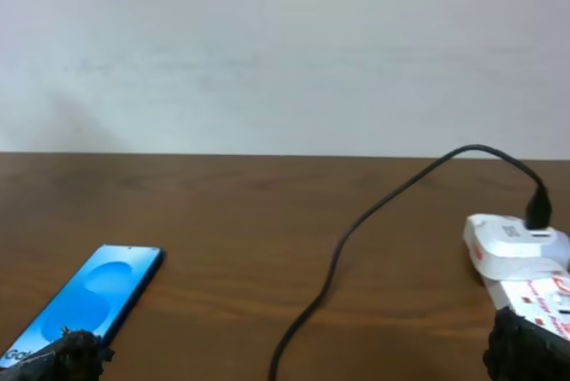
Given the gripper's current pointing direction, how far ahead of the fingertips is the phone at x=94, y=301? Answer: 20.8 cm.
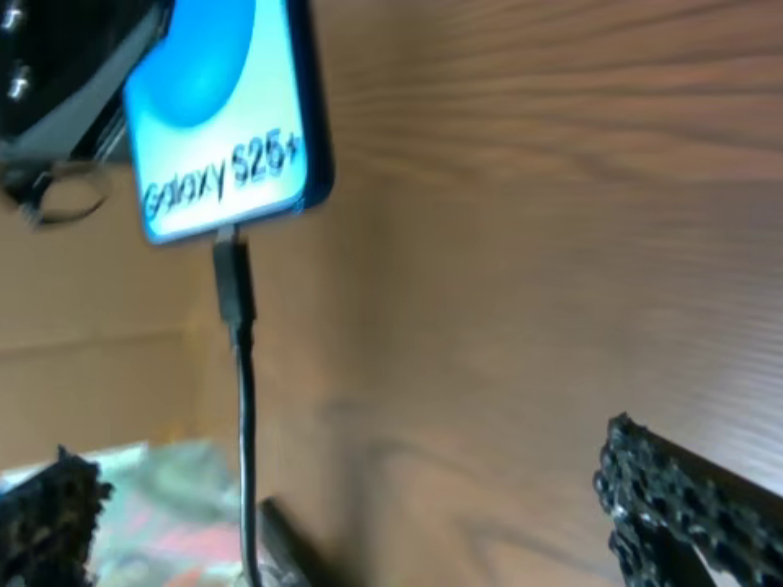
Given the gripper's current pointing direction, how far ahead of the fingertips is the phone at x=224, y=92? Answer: 6.7 cm.
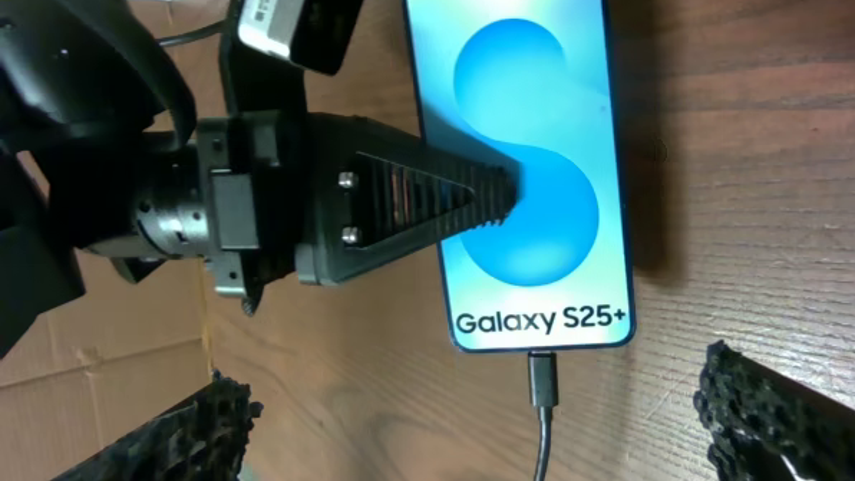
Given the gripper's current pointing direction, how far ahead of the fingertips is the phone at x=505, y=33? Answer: 11.2 cm.
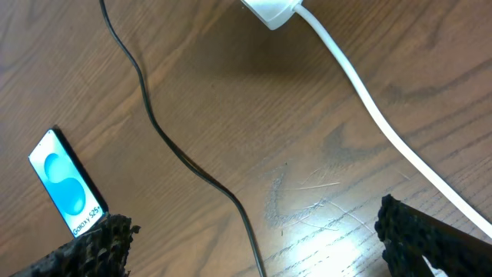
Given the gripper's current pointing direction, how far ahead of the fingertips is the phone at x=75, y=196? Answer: 21.2 cm.
